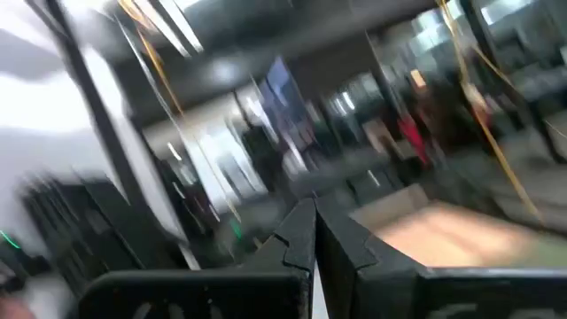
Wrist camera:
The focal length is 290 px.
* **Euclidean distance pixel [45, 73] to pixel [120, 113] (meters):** 0.87
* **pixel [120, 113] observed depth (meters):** 2.91
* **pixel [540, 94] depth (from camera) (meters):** 2.44
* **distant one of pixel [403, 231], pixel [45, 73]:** pixel [45, 73]
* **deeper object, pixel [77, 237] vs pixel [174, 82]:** pixel [174, 82]
